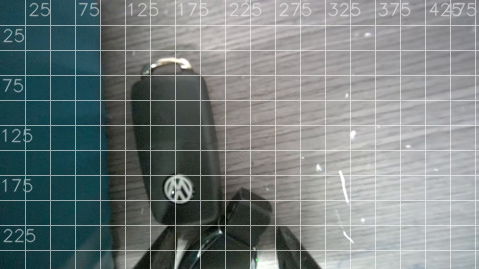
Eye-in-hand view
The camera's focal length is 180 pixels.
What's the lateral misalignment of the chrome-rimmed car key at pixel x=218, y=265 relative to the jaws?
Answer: Left by 0.7 centimetres
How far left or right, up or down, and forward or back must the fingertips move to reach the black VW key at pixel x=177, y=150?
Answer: Left by 2.4 centimetres / up by 4.7 centimetres / forward by 0.2 centimetres
